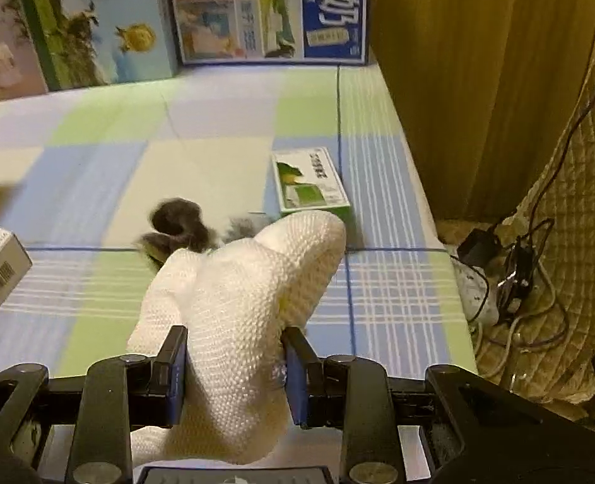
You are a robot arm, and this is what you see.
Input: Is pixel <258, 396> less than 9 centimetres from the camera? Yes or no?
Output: No.
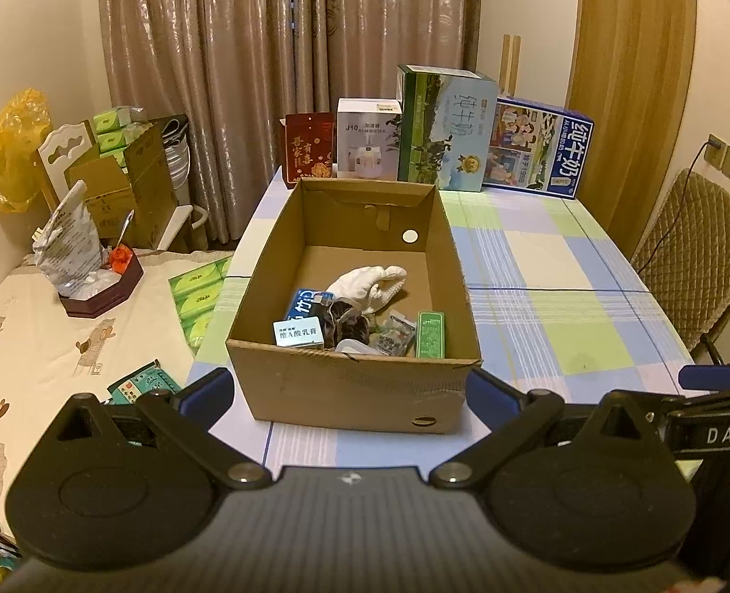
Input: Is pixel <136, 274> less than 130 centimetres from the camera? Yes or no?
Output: Yes.
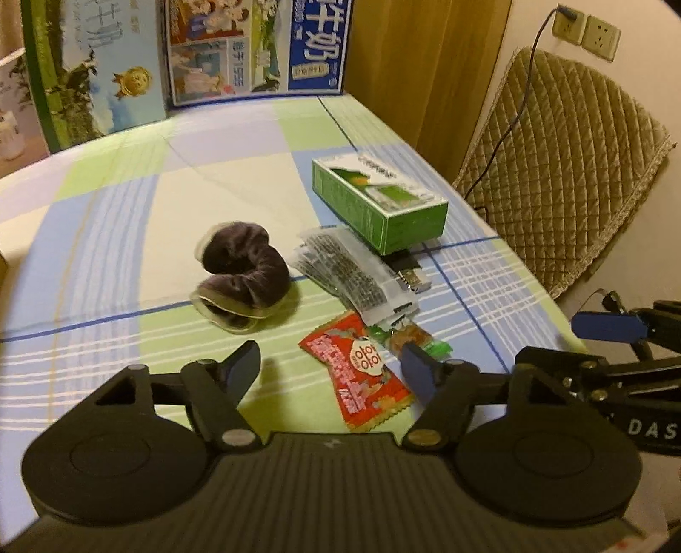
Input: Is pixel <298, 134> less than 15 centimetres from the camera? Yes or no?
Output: No.
